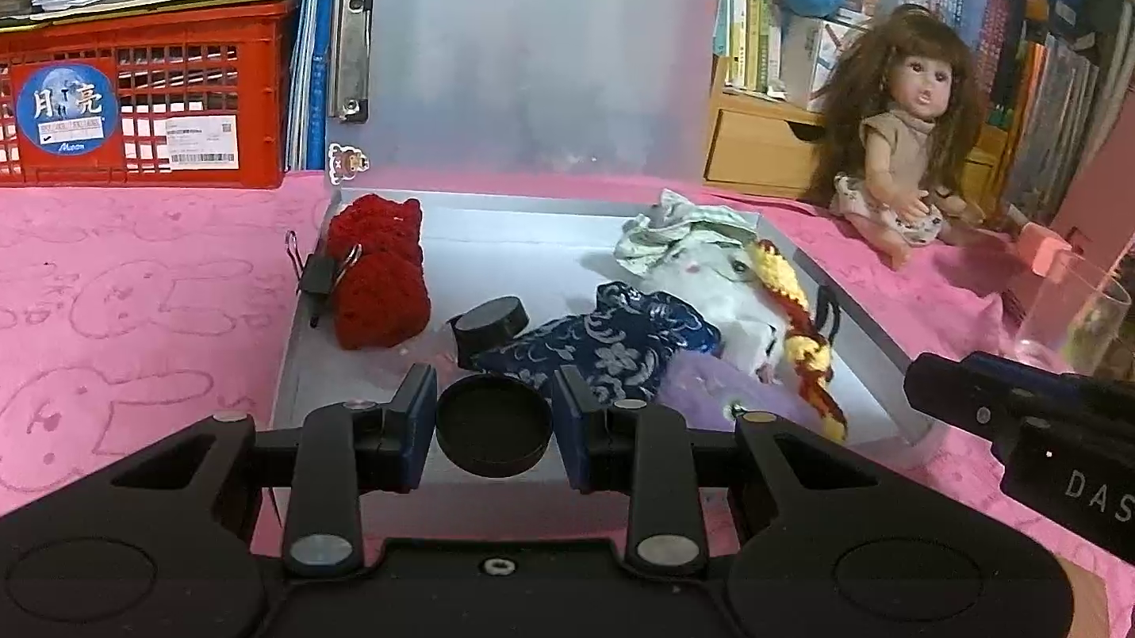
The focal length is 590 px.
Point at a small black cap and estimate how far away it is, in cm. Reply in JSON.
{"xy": [489, 323], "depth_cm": 26.5}
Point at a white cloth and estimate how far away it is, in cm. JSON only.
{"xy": [707, 284], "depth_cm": 29.2}
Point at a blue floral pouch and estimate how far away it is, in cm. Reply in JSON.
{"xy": [604, 347], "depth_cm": 24.6}
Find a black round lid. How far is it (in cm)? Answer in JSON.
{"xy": [493, 420], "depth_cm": 15.5}
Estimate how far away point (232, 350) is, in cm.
26.3
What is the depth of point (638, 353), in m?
0.238
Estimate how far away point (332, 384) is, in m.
0.248
